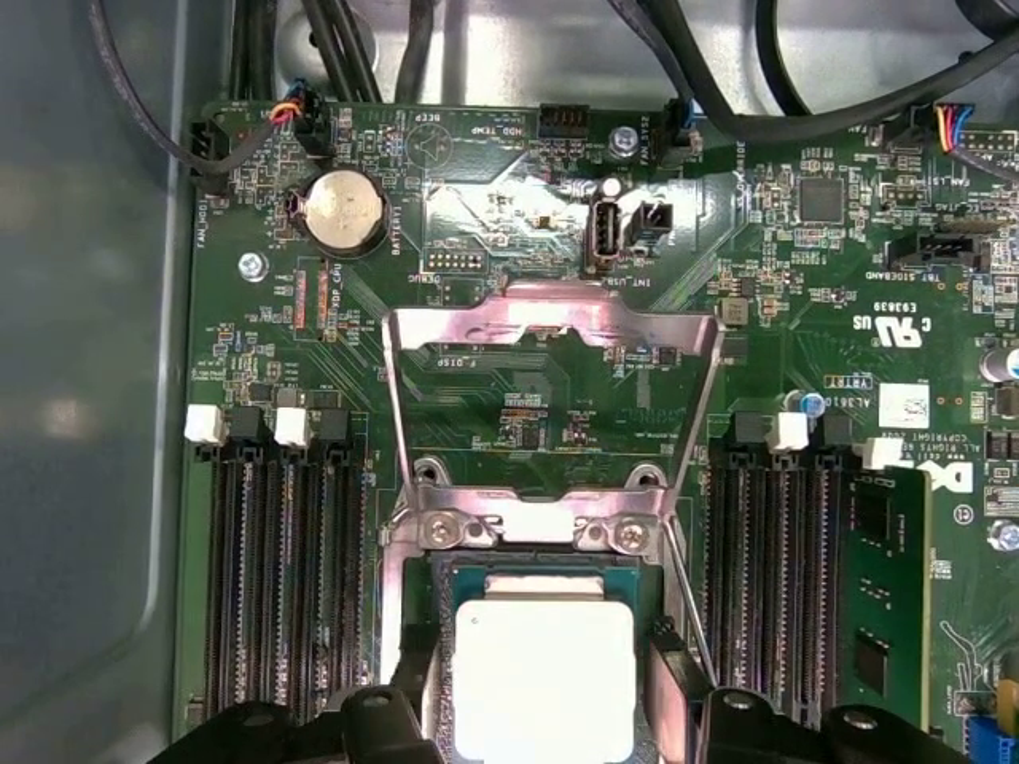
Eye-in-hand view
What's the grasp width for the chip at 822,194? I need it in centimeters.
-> 1.2 cm
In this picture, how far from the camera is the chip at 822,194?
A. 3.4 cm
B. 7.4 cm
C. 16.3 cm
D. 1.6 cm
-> C. 16.3 cm
